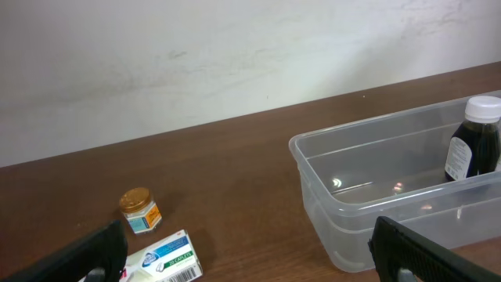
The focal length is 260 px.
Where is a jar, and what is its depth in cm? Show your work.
Pixel: (139, 211)
Opposite edges: (130, 190), (150, 231)
Apparent size = sqrt((150 - 130)^2 + (231 - 190)^2) = 46 px
Actual size ≈ 5.9 cm
Depth = focal length * actual size / apparent size = 260 * 5.9 / 46 = 33.3 cm
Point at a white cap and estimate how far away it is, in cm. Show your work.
Pixel: (482, 112)
Opposite edges: (482, 95), (482, 123)
Apparent size = 123 - 95 = 28 px
Actual size ≈ 3.1 cm
Depth = focal length * actual size / apparent size = 260 * 3.1 / 28 = 28.8 cm
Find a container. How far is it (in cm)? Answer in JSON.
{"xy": [371, 160], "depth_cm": 33.5}
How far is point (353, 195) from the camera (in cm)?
33.9
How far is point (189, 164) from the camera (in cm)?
46.7
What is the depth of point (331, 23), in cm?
56.8
